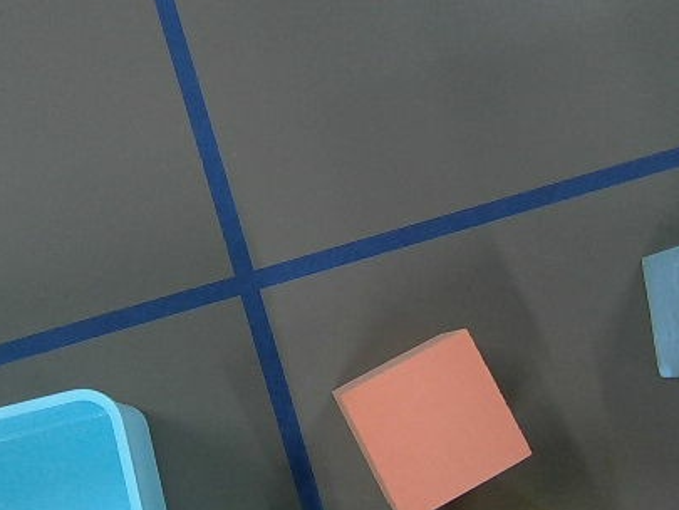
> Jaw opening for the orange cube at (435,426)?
6.3 centimeters
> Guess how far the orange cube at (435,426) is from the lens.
32.9 centimeters
